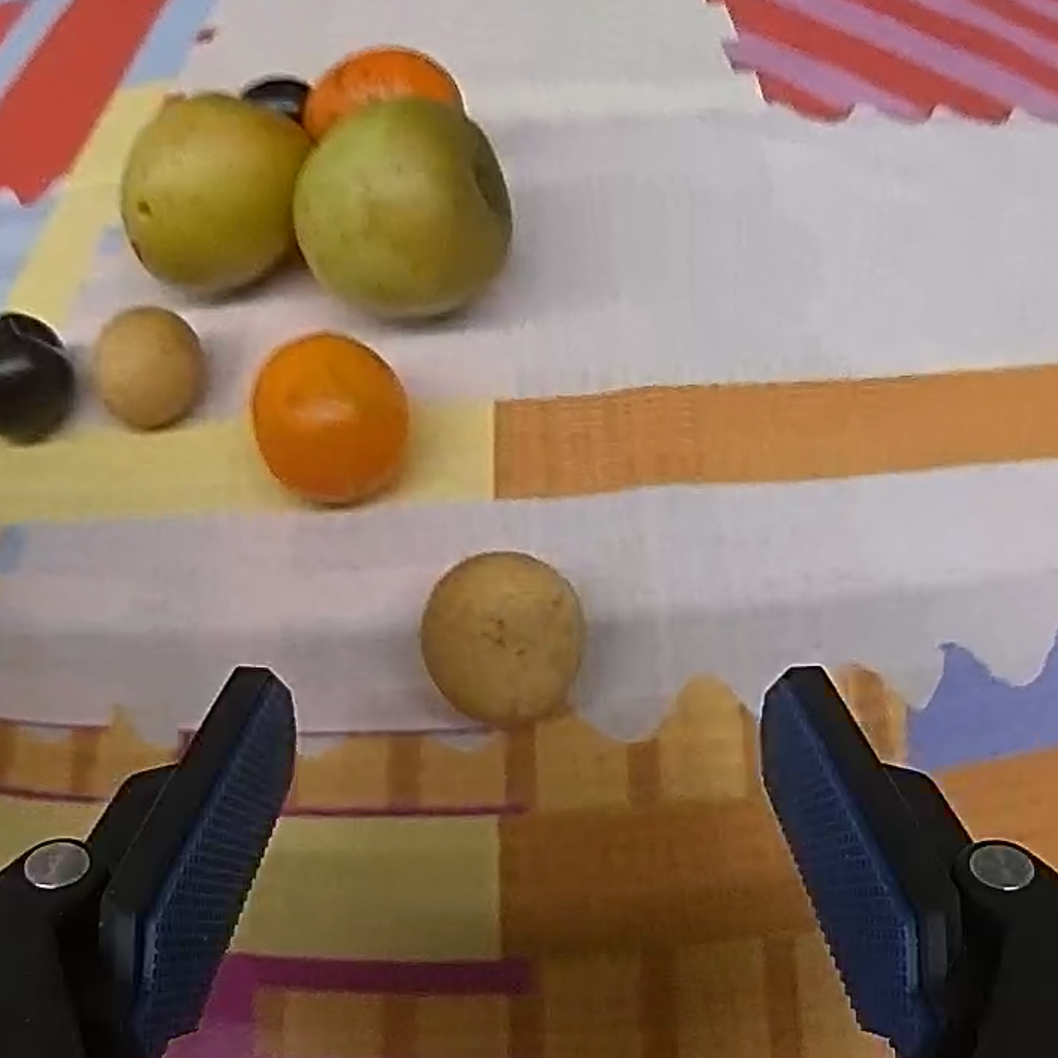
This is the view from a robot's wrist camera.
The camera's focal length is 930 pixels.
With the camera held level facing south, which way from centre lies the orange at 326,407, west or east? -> east
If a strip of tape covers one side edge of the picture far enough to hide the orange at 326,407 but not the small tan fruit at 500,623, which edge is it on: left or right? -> left
